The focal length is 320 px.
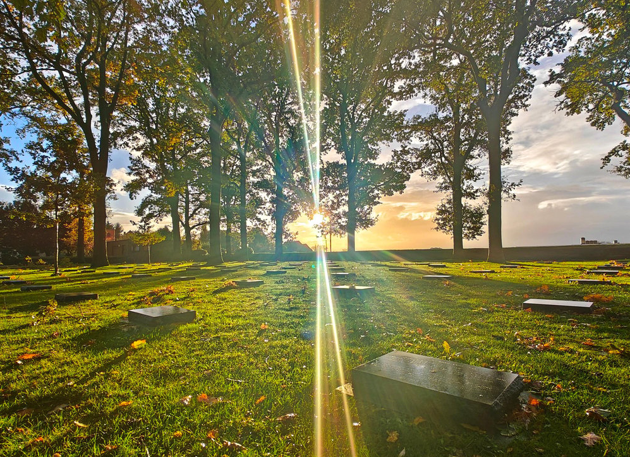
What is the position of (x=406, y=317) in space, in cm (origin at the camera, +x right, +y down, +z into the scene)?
(167, 163, 583)

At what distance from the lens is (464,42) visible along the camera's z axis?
17350mm

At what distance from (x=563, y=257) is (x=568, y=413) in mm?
26479

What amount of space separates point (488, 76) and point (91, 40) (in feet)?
80.1

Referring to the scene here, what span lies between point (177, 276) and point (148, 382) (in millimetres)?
11591

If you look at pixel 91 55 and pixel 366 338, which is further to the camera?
pixel 91 55

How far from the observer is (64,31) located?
18.3 meters

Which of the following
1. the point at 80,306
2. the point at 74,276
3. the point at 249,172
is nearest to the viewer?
the point at 80,306

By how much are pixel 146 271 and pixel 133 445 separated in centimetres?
1750

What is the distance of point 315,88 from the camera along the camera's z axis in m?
28.2

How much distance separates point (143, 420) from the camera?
8.24 ft

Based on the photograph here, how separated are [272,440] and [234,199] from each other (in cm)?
3426

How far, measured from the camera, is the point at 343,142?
30.1 m

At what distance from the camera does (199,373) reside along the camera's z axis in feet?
11.2

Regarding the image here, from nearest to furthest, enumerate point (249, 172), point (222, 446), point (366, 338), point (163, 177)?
point (222, 446) < point (366, 338) < point (163, 177) < point (249, 172)

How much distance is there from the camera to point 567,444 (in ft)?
6.97

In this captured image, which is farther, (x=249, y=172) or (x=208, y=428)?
(x=249, y=172)

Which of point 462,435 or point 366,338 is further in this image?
point 366,338

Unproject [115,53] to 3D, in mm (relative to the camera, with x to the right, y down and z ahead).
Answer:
(-13040, -11469, 21232)

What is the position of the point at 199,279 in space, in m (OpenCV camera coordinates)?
(-4.61, 2.07, 12.88)

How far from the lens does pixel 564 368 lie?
331 cm

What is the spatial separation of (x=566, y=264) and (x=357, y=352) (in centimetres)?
1997

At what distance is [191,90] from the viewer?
78.7 ft
